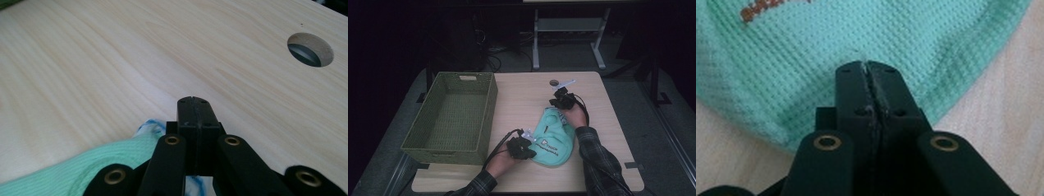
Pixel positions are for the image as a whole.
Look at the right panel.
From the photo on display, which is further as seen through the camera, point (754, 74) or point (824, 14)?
point (824, 14)

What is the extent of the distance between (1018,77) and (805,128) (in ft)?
0.289

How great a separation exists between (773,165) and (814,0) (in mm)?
60

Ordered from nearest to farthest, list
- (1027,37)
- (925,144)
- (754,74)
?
(925,144), (754,74), (1027,37)

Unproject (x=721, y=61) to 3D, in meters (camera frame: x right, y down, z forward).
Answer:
(-0.048, -0.012, 0.102)

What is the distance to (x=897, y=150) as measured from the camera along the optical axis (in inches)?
3.05

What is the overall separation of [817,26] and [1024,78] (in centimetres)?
8.3

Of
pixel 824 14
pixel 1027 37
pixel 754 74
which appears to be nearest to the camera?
pixel 754 74

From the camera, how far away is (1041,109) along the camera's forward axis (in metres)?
0.134

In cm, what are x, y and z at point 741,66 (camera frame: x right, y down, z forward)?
(-4.3, -1.0, 10.6)

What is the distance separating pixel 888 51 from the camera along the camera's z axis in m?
0.113

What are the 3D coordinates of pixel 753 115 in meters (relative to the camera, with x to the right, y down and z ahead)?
(-0.035, 0.005, 0.098)

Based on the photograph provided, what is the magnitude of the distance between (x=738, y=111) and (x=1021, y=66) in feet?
0.354

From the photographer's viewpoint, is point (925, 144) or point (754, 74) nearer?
point (925, 144)

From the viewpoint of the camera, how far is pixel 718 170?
100 millimetres

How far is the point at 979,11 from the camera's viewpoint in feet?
0.445

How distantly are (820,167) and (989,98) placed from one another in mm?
87

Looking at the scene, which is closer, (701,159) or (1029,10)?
(701,159)

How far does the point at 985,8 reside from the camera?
0.449 ft

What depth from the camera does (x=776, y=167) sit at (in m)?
0.090

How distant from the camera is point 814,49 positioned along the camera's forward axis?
9.8cm

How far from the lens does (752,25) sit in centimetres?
10.8

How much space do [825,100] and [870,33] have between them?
35 mm
